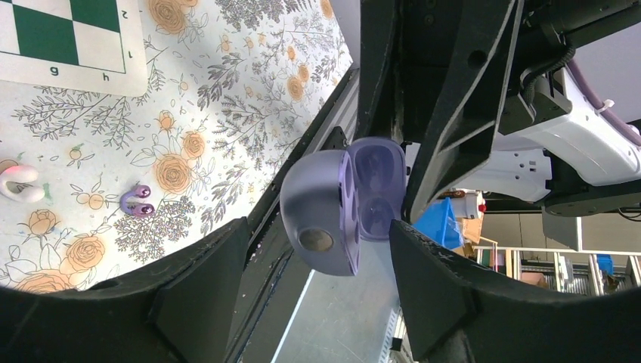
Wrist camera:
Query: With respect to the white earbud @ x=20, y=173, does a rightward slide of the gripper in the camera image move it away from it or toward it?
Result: away from it
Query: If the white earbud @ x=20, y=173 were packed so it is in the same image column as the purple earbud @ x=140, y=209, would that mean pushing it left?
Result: no
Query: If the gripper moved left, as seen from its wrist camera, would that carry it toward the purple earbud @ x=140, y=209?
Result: yes
